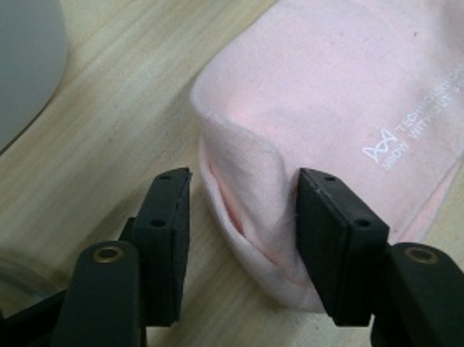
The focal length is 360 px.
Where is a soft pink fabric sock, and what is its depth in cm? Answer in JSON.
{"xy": [355, 90], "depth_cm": 11.6}
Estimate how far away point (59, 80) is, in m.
0.110
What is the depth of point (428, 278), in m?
0.063
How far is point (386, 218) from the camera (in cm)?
10.7
